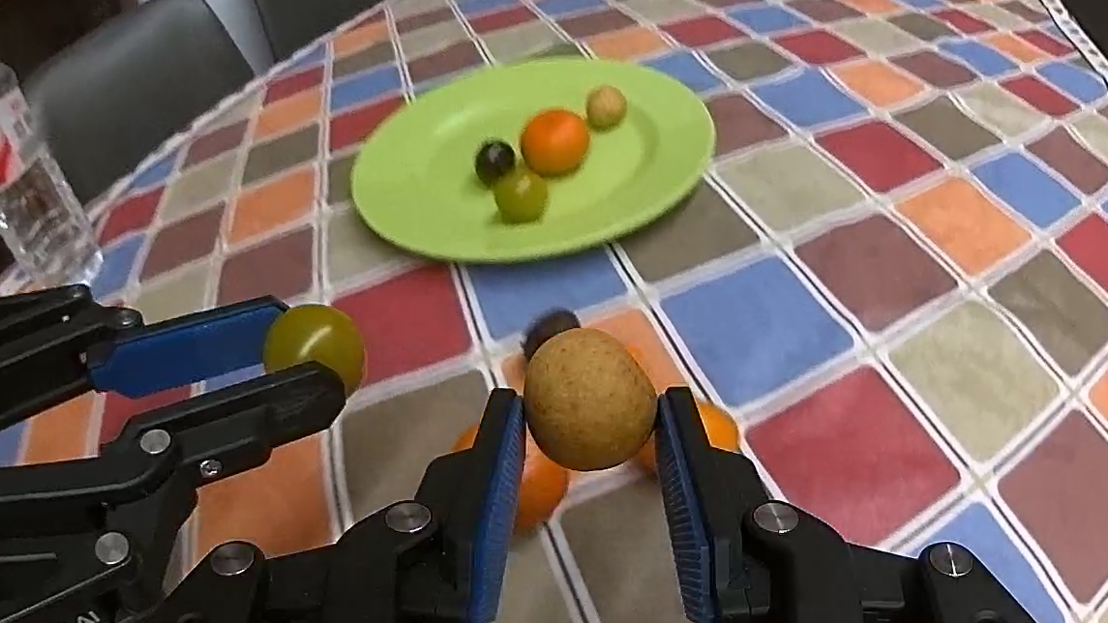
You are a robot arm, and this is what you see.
What is the depth value of the tan round fruit at <591, 400>? [centimeters] Roughly is fine.
Answer: 11cm
how wide is the tan round fruit at <591, 400>, more than 4cm? True or false?
Answer: false
